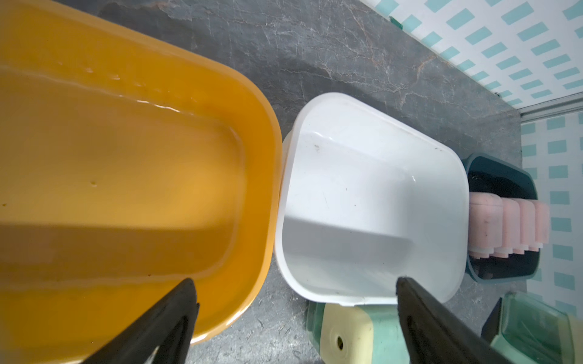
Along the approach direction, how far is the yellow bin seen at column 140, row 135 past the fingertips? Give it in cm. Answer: About 9.8 cm.
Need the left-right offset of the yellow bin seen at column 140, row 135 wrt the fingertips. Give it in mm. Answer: Left: 123 mm.
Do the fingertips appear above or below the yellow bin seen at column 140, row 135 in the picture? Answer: Below.
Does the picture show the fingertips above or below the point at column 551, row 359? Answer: Above.
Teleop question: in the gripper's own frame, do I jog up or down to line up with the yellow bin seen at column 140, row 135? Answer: Up.
